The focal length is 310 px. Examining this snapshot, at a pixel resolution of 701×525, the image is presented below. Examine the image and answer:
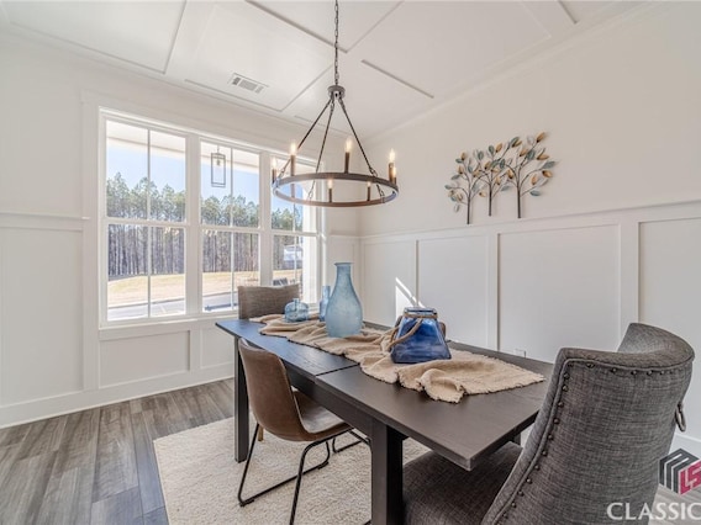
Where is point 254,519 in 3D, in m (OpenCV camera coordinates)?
(-0.43, 1.18, 1.44)

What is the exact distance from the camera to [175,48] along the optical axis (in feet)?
7.96

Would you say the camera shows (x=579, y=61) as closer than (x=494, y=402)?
No

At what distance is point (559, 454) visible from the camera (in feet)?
1.96

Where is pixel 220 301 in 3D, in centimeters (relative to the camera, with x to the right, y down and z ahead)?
(-135, 41, 330)

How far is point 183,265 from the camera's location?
3.11 metres

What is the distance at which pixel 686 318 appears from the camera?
1733 millimetres

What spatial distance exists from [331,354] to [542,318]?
1836 mm

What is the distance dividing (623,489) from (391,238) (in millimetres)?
3200

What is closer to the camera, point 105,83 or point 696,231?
point 696,231

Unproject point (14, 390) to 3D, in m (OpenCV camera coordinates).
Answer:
(-2.43, 0.93, 2.37)

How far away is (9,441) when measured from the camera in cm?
213

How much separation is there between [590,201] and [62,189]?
4.01 meters

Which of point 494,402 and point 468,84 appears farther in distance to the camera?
point 468,84

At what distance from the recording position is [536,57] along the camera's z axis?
234 cm

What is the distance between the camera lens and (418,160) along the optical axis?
3.40 metres

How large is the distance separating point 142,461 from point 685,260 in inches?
136

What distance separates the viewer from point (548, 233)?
2.32 m

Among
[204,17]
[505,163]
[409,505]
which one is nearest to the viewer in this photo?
[409,505]

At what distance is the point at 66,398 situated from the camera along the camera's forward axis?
252 cm

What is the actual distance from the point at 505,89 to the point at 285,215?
2568mm

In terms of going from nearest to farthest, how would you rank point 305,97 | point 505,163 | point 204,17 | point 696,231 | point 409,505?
point 409,505, point 696,231, point 204,17, point 505,163, point 305,97

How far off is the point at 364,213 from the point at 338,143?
977 mm
